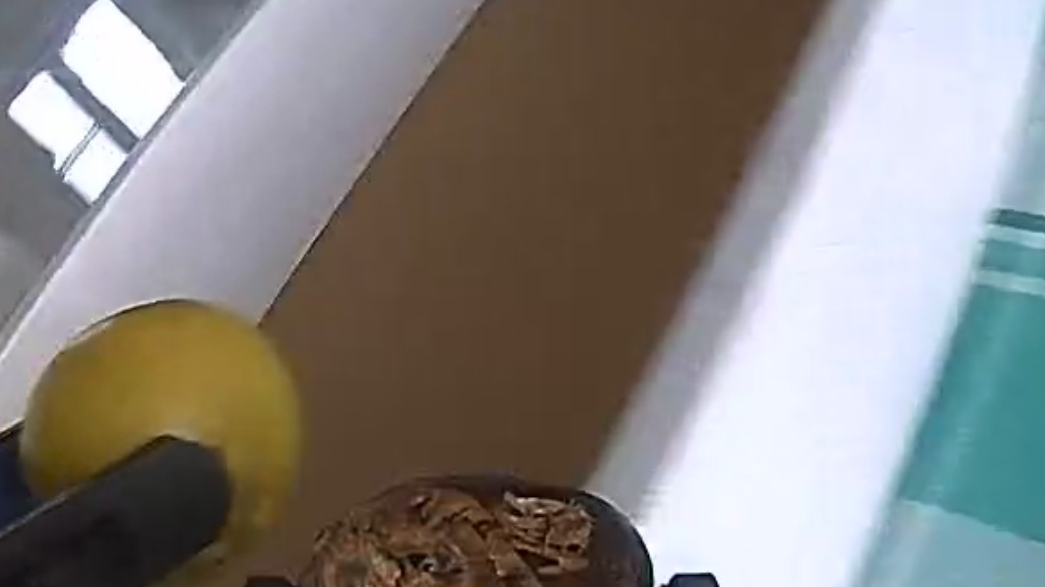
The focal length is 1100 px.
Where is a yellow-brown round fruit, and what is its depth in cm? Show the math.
Location: (172, 365)
Edge pixels: (49, 366), (295, 475)
Size in the image = √((295 − 49)² + (475 − 366)²) = 269 px
Actual size ≈ 5.0 cm
Distance from the camera = focal length × actual size / size in the image = 1100 × 5.0 / 269 = 20.4 cm
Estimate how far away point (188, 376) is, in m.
0.191
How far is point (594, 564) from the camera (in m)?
0.121
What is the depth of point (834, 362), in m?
0.232
